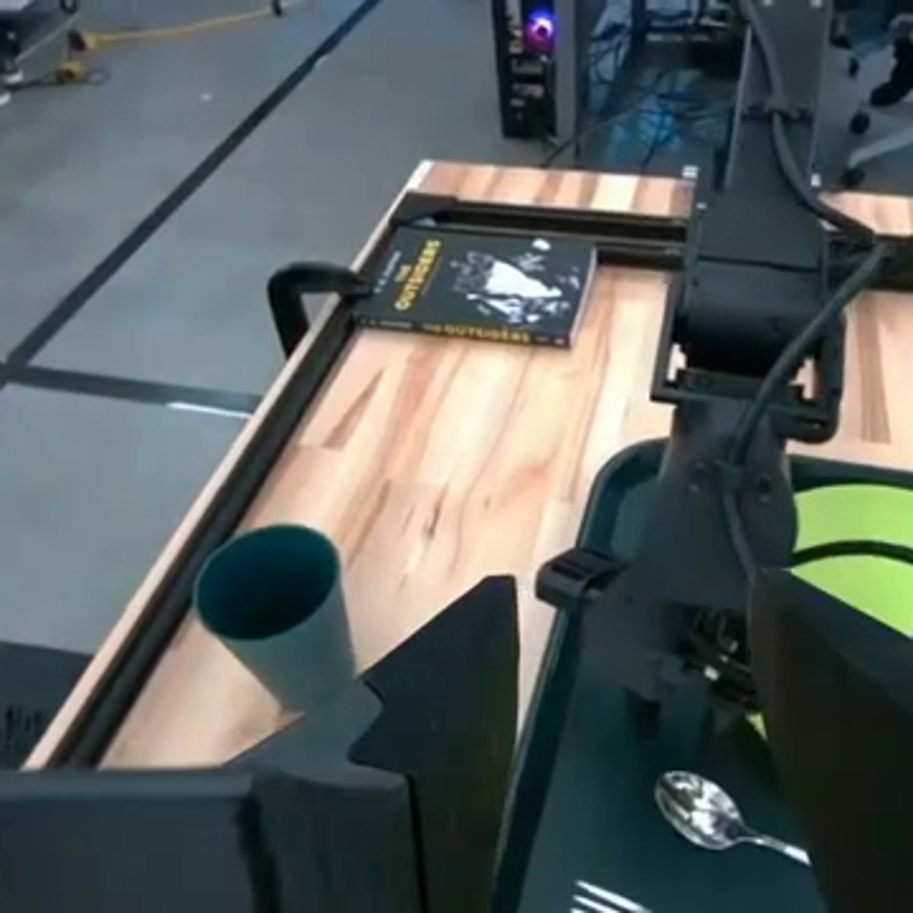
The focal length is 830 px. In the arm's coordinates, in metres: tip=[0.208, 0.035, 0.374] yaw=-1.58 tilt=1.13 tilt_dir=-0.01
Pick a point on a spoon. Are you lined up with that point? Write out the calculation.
Spoon: pixel (696, 807)
Going straight down, the gripper lands: below the picture
Gap right in the picture: about 0.064 m
Gap up in the picture: about 0.130 m
Picture right, in the arm's axes = (cos(yaw), sin(yaw)) = (cos(-1.58), sin(-1.58)) = (-0.009, -1.000)
Picture up, in the arm's axes = (-sin(yaw), cos(yaw)) = (1.000, -0.009)
Move = gap right * picture right + gap up * picture up = 0.064 * (-0.009, -1.000) + 0.130 * (1.000, -0.009) = (0.129, -0.065) m
Goal = tip + move = (0.208, 0.035) + (0.129, -0.065) = (0.337, -0.030) m
Length of the move = sqrt(0.129^2 + (-0.065)^2) = 0.144 m
Lined up (within 0.02 m)? 0.144 >= 0.02, so no
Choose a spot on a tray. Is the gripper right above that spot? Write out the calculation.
Tray: pixel (589, 848)
Going straight down, the gripper lands: below the picture
Gap right in the picture: about 0.003 m
Gap up in the picture: about 0.108 m
Picture right, in the arm's axes = (cos(yaw), sin(yaw)) = (cos(-1.58), sin(-1.58)) = (-0.009, -1.000)
Picture up, in the arm's axes = (-sin(yaw), cos(yaw)) = (1.000, -0.009)
Move = gap right * picture right + gap up * picture up = 0.003 * (-0.009, -1.000) + 0.108 * (1.000, -0.009) = (0.108, -0.004) m
Goal = tip + move = (0.208, 0.035) + (0.108, -0.004) = (0.316, 0.031) m
Length of the move = sqrt(0.108^2 + (-0.004)^2) = 0.108 m
Lined up (within 0.02 m)? 0.108 >= 0.02, so no
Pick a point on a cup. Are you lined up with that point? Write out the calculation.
Cup: pixel (270, 597)
Going straight down, the gripper lands: below the picture
Gap right in the picture: about -0.192 m
Gap up in the picture: about 0.237 m
Picture right, in the arm's axes = (cos(yaw), sin(yaw)) = (cos(-1.58), sin(-1.58)) = (-0.009, -1.000)
Picture up, in the arm's axes = (-sin(yaw), cos(yaw)) = (1.000, -0.009)
Move = gap right * picture right + gap up * picture up = -0.192 * (-0.009, -1.000) + 0.237 * (1.000, -0.009) = (0.239, 0.190) m
Goal = tip + move = (0.208, 0.035) + (0.239, 0.190) = (0.447, 0.225) m
Length of the move = sqrt(0.239^2 + 0.190^2) = 0.305 m
Lined up (within 0.02 m)? 0.305 >= 0.02, so no
